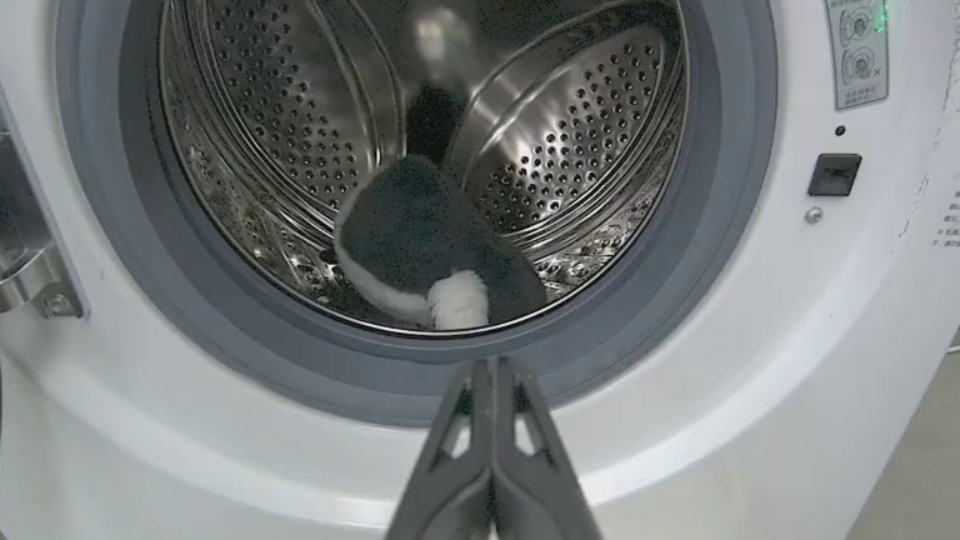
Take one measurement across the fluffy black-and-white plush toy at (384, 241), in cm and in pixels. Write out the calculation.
Physical span ≈ 13.0 cm
Endpoints: (338, 263), (470, 202)
Apparent span = √((470 − 338)² + (263 − 202)²) = 145 px
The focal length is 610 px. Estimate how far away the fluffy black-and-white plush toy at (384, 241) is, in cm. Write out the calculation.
Distance from the camera = focal length × physical span / apparent span = 610 × 13.0 / 145 = 54.7 cm
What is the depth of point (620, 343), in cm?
35.9
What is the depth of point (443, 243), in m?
0.540
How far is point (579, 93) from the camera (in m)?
0.656
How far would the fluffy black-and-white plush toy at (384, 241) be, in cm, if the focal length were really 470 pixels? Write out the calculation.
Distance from the camera = focal length × physical span / apparent span = 470 × 13.0 / 145 = 42.1 cm
